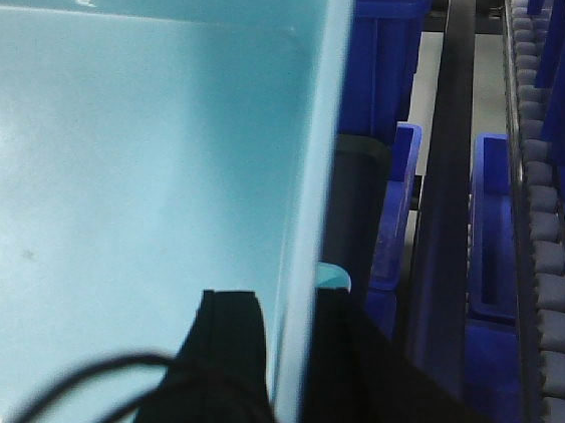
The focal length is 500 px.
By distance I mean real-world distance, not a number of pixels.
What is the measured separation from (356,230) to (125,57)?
0.974 ft

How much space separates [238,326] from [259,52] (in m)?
0.147

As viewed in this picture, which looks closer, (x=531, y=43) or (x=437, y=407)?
(x=437, y=407)

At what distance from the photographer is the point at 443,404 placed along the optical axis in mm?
74

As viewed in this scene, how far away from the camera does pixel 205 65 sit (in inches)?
8.29

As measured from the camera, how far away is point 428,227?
460 millimetres

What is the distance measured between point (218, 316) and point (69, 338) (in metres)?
0.102

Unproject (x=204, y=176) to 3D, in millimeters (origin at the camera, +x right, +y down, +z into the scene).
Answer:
(-31, -14, 195)

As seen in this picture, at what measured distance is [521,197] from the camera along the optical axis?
1.647 feet

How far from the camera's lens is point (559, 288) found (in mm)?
416

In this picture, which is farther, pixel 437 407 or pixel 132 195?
pixel 132 195

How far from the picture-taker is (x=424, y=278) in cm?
42.9

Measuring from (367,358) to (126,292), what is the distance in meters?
0.120

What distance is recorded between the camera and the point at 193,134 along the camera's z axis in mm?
201

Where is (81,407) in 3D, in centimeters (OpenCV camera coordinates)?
(-6.7, 6.6, 17.0)

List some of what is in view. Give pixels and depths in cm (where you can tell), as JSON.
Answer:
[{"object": "roller track", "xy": [544, 257], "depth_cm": 44.0}, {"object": "black cable", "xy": [100, 365]}]

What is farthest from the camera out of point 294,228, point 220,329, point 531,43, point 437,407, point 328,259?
point 531,43

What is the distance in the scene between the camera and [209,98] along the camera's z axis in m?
0.206
